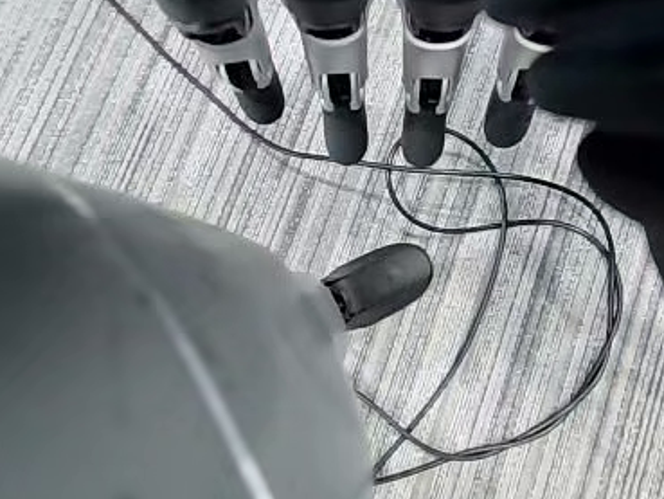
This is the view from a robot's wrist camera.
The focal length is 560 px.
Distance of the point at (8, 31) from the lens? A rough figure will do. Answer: 56cm.
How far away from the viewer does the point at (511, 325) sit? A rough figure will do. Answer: 53cm.
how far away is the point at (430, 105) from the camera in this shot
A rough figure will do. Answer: 18cm.
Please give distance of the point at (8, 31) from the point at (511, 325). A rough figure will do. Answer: 56cm.
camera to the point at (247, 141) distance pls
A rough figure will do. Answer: 56cm.
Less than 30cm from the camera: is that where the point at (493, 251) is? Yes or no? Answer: No.
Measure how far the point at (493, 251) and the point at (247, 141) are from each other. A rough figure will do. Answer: 27cm.
